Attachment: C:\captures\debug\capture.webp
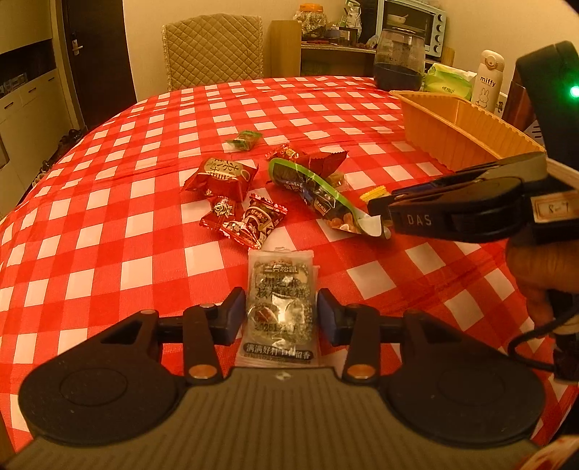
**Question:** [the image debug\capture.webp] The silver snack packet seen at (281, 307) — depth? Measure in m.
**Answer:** 0.139 m.

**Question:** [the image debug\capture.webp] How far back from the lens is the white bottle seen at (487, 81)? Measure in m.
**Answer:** 0.411 m.

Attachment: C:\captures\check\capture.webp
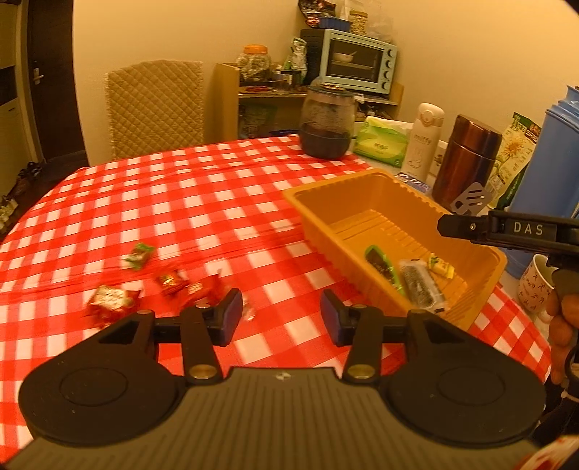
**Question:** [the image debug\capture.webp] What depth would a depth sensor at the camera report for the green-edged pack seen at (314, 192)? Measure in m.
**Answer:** 0.217 m.

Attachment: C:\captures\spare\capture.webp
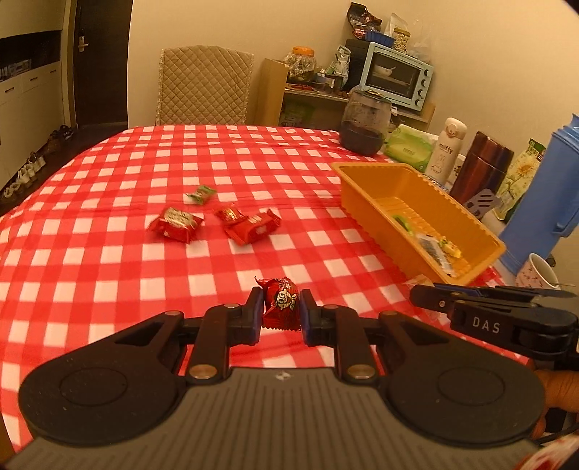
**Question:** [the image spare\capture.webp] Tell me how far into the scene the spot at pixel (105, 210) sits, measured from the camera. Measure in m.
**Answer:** 0.330 m.

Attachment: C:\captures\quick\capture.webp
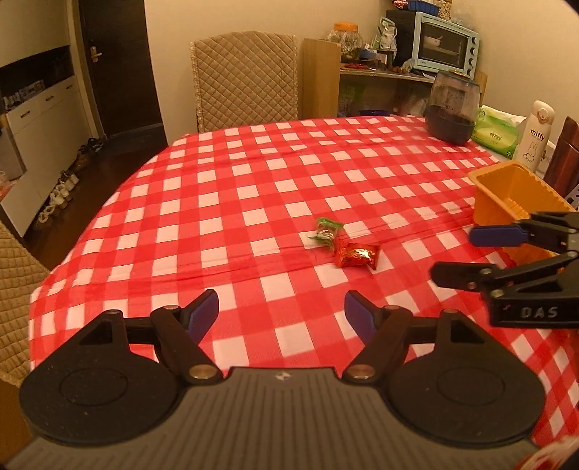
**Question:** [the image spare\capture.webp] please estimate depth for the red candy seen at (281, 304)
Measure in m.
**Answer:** 0.138 m.

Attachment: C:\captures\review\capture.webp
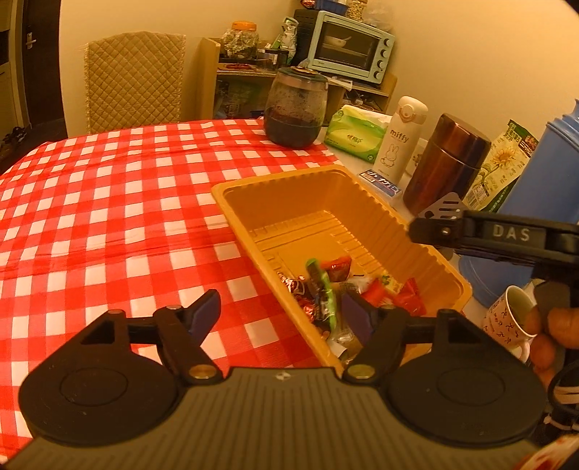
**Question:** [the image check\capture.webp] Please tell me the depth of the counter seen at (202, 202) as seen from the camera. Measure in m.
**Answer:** 0.429 m.

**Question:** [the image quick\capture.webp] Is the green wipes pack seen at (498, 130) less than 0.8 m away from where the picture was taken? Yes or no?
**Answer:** Yes.

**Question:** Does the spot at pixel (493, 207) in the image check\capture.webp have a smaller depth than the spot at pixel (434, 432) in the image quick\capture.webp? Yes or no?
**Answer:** No.

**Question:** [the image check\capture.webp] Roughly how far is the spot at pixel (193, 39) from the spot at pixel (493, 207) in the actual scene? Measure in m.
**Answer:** 1.374 m.

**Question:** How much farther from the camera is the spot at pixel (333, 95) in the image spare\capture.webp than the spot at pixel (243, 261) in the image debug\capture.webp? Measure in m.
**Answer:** 0.933 m.

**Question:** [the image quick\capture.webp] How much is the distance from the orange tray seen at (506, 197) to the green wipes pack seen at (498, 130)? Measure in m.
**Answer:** 0.278 m.

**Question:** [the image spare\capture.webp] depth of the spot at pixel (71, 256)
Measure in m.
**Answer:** 0.259 m.

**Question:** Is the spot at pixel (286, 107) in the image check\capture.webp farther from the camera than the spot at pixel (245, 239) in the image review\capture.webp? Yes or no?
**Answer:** Yes.

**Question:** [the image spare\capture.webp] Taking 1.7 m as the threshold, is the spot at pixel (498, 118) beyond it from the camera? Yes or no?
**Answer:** No.

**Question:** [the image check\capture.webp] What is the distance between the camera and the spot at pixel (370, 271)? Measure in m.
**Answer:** 0.251 m.

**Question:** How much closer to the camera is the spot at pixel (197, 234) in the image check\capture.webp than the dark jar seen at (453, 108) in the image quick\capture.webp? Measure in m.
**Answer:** 0.090 m.

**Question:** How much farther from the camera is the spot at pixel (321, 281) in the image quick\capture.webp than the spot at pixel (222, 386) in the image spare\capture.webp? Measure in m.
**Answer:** 0.203 m.

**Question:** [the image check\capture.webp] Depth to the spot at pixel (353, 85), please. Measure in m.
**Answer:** 1.182 m.

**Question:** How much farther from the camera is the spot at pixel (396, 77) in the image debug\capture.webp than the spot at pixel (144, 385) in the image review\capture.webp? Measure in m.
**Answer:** 0.463 m.

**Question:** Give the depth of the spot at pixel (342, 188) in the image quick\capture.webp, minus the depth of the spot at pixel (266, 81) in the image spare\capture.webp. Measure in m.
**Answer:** -0.819 m.

